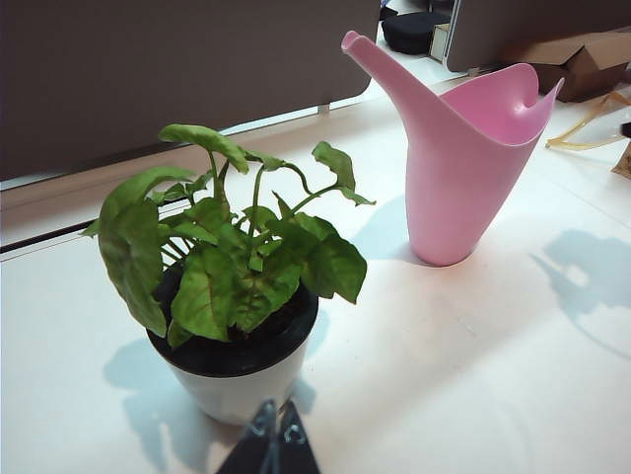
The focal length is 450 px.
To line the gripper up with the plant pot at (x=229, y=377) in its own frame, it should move 5.7 cm to the left and 15.2 cm down.
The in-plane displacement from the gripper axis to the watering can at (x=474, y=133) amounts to 14.3 cm to the right and 3.5 cm down.
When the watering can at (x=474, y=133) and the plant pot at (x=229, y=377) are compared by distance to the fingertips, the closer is the plant pot.
